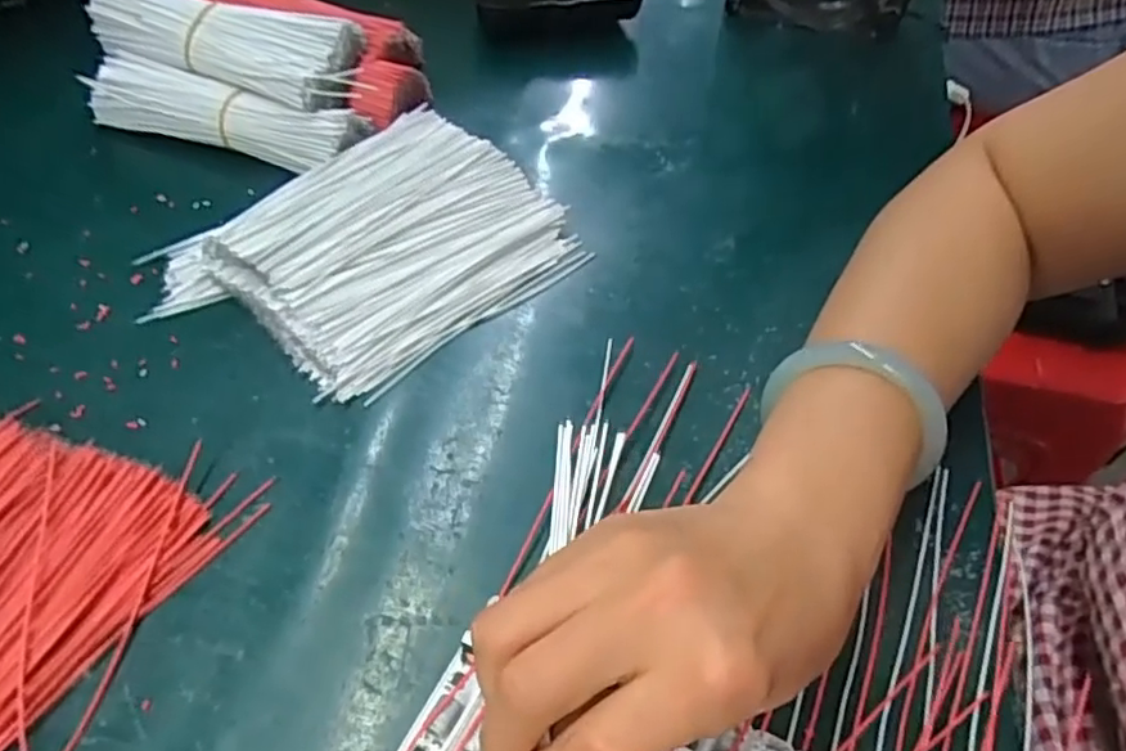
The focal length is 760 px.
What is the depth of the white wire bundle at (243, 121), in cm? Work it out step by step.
Opposite edges: (82, 80), (351, 145)
True size ≈ 15.0 cm
Size in the image = √((351 − 82)² + (145 − 80)²) = 277 px
Depth = focal length × true size / size in the image = 760 × 15.0 / 277 = 41.2 cm
